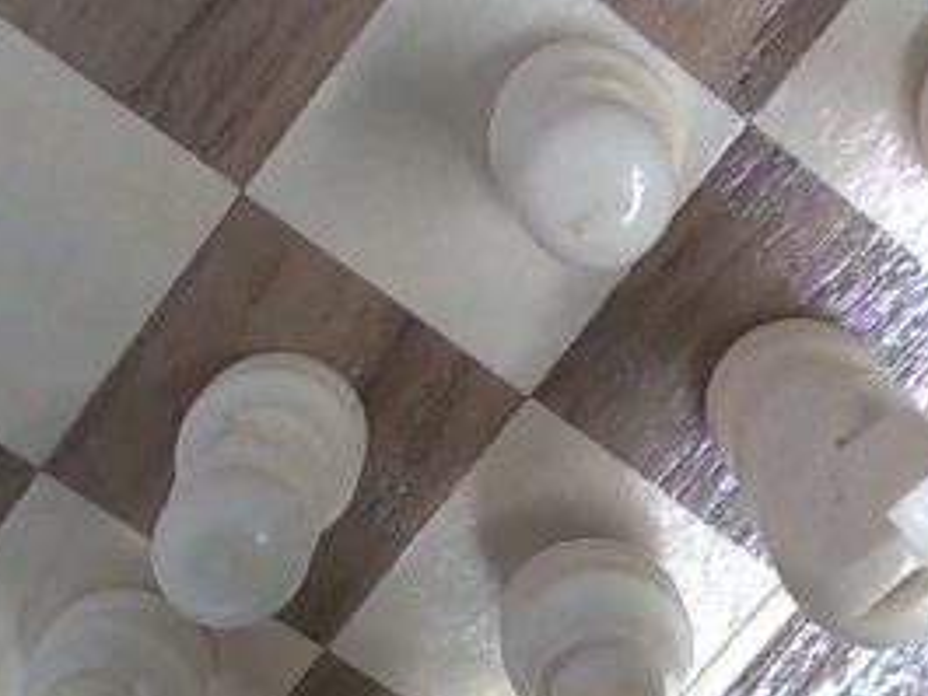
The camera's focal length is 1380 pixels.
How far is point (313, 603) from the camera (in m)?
0.124
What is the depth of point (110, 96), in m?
0.110
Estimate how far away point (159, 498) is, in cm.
12.0
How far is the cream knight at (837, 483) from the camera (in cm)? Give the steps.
Real size ~ 1.5 cm
Edge pixels: (767, 554), (915, 405)
Size in the image = sqrt((915 - 767)**2 + (554 - 405)**2) = 210 px
Depth = focal length * real size / size in the image = 1380 * 1.5 / 210 = 9.9 cm
